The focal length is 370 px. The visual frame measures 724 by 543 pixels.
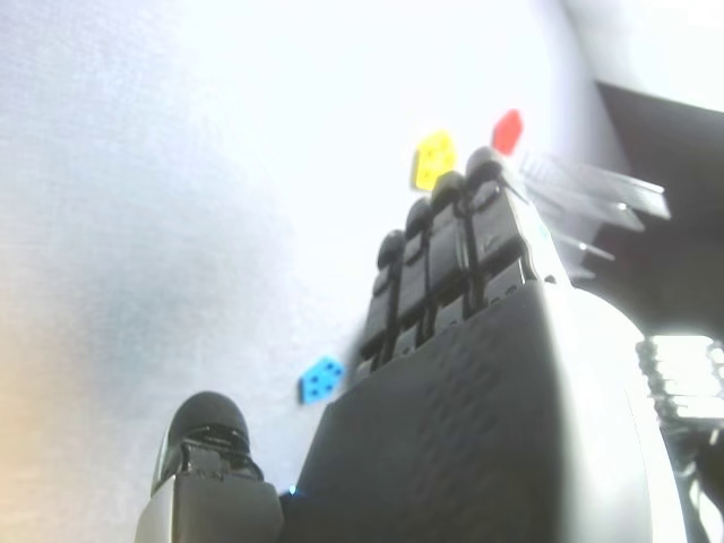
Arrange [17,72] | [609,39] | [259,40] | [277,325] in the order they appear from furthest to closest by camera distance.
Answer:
[609,39] → [277,325] → [259,40] → [17,72]

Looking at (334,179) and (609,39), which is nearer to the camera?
(334,179)

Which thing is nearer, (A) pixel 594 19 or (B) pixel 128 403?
(B) pixel 128 403

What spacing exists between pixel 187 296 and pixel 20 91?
12.6 centimetres

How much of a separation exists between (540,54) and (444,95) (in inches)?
6.07

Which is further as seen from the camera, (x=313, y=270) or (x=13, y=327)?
(x=313, y=270)

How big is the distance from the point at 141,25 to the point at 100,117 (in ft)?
0.150

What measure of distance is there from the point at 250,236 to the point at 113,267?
0.255ft

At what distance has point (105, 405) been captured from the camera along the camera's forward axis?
22.7 cm

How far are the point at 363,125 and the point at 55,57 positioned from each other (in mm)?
174

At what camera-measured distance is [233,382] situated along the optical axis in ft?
0.951

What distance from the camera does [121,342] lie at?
0.219 meters

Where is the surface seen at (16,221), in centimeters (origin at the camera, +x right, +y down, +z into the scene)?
(-16.7, -3.1, 16.3)

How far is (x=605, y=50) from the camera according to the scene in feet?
1.433

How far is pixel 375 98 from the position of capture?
26.9 centimetres

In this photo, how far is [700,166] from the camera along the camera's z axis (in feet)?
2.124

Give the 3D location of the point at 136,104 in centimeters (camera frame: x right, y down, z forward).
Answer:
(-12.0, -8.8, 17.6)

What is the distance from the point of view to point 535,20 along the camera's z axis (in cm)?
35.7

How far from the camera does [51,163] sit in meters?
0.163

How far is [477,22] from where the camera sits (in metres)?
0.308

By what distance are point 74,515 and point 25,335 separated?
0.144 m

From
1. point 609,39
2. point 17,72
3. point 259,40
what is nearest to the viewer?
point 17,72

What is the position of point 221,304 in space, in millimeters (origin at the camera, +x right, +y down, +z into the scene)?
(-113, 11, 254)
